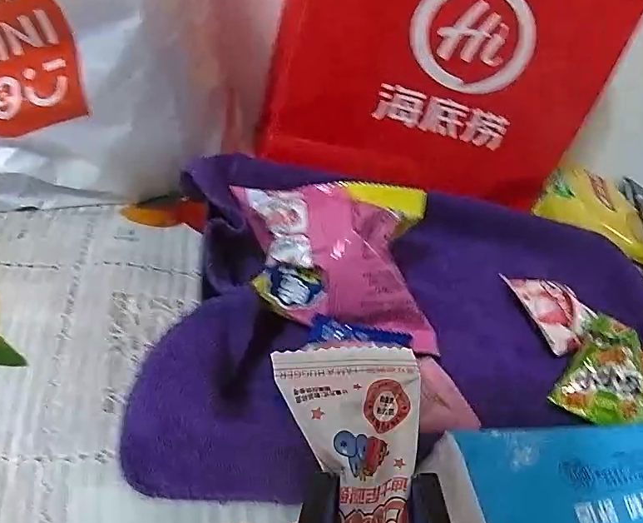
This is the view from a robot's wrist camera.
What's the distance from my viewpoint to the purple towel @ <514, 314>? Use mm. 324mm
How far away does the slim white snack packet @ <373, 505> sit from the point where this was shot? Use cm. 10.2cm
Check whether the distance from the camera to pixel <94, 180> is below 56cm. yes
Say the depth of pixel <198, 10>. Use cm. 28.6cm
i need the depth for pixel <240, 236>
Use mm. 269mm
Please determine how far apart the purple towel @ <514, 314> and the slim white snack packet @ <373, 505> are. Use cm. 25.2cm
